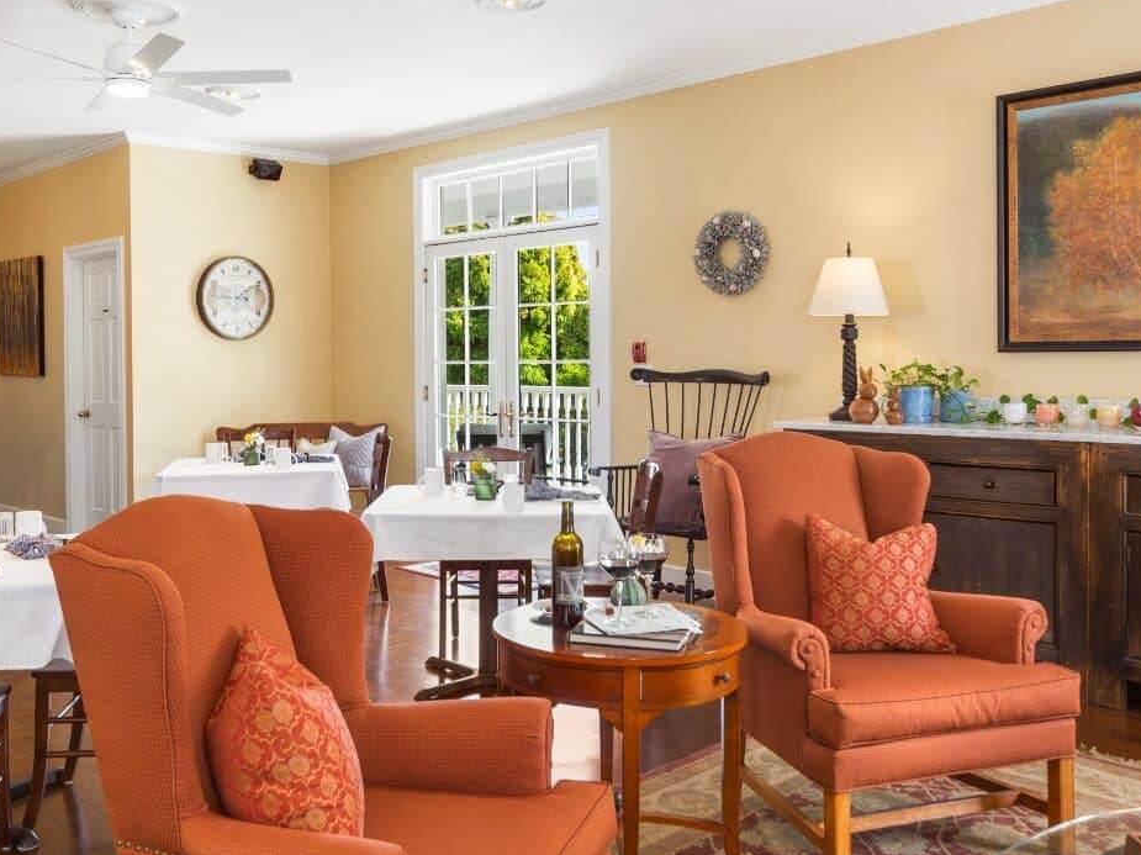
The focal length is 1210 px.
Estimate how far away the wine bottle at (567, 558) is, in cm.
282.4
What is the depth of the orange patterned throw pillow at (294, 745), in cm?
192.8
